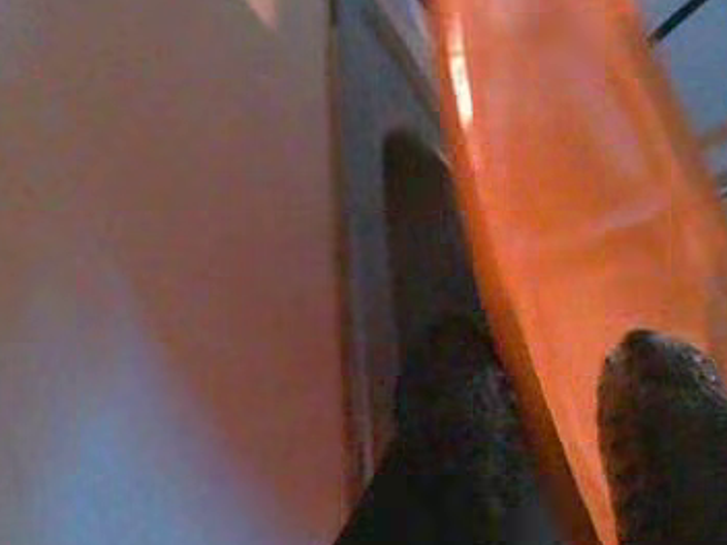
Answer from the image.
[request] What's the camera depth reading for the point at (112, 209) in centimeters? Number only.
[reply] 15.9
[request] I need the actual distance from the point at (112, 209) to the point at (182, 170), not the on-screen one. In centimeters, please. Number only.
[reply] 3.0
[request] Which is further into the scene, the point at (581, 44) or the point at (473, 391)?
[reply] point at (581, 44)
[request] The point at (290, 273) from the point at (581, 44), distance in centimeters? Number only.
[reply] 9.0
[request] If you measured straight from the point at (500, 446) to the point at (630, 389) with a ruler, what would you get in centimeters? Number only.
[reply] 1.8
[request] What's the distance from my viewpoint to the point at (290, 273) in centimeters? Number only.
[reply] 20.9
